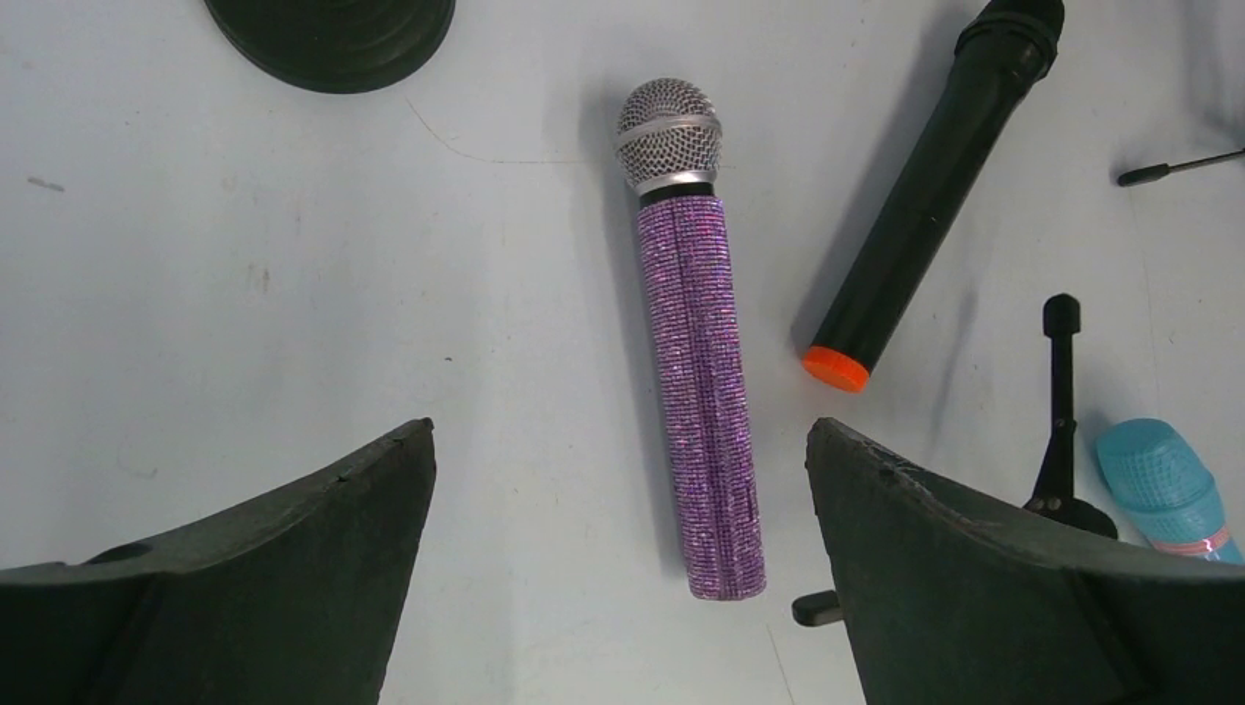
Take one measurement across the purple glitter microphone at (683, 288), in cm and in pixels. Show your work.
Real size ~ 23.3 cm
Endpoints: (663, 79), (714, 600)
Size in the image = sqrt((714 - 663)**2 + (600 - 79)**2) = 523 px
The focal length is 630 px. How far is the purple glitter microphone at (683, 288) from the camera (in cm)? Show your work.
Distance from the camera = focal length * real size / size in the image = 630 * 23.3 / 523 = 28.1 cm
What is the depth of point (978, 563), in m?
0.08
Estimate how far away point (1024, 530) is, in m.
0.08
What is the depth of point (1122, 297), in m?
0.38
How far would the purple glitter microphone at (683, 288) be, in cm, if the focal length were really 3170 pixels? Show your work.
Distance from the camera = focal length * real size / size in the image = 3170 * 23.3 / 523 = 141.2 cm
